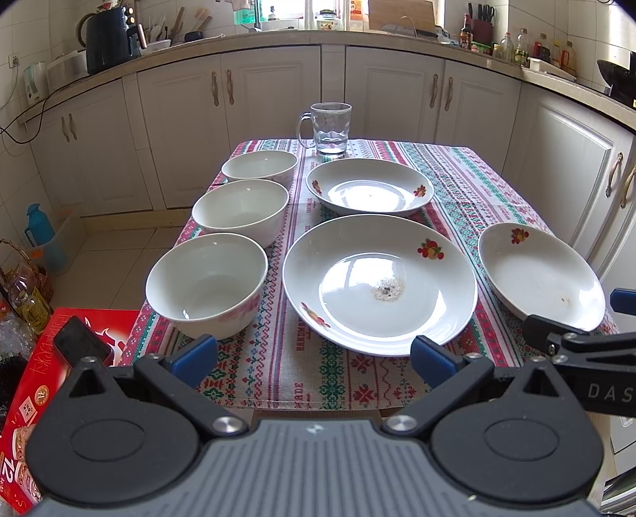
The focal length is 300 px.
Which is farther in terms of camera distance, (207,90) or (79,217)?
(79,217)

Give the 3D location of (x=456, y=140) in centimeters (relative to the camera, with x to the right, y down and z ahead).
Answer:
(58.6, -52.5, 104.8)

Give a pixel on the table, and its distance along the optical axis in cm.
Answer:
[457,167], 52.6 cm

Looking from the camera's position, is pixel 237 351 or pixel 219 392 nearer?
pixel 219 392

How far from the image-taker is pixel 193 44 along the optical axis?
771 millimetres

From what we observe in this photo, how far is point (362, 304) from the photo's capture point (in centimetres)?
26.5

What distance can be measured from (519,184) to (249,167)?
1139 millimetres

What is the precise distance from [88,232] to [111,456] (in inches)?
71.66

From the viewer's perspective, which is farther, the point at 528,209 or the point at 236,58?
the point at 236,58

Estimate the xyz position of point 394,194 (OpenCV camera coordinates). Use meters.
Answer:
(0.118, -0.108, 0.418)

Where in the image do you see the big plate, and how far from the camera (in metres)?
(380,284), 0.284 metres

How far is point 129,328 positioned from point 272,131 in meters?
0.915

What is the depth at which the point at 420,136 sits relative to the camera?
1054 millimetres

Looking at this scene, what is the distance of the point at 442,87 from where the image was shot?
0.904 metres

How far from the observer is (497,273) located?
11.34 inches

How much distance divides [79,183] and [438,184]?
1.633 meters

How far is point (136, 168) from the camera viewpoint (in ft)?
3.712

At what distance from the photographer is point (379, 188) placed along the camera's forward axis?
435 millimetres

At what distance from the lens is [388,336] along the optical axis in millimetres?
238
